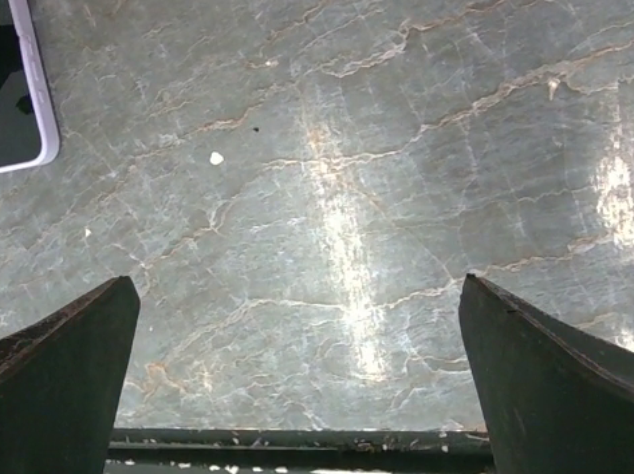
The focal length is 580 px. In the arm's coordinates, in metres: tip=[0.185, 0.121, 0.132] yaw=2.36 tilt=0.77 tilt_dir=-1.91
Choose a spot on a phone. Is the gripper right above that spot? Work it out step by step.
Phone: at (0, 102)
Where the gripper would land: (405, 209)
Error right in the image ≈ -0.225 m
Error up in the image ≈ 0.050 m
Image right, in the arm's axes = (cos(yaw), sin(yaw)) = (cos(2.36), sin(2.36)) = (-0.710, 0.704)
Image up, in the arm's axes = (-sin(yaw), cos(yaw)) = (-0.704, -0.710)
Move = error right × image right + error up × image up = -0.225 × (-0.710, 0.704) + 0.050 × (-0.704, -0.710) = (0.125, -0.194) m
Target = tip + move = (0.185, 0.121) + (0.125, -0.194) = (0.310, -0.073) m
Length of the move = √(0.125² + (-0.194)²) = 0.231 m
Lined up (within 0.02 m)? 0.231 ≥ 0.02, so no
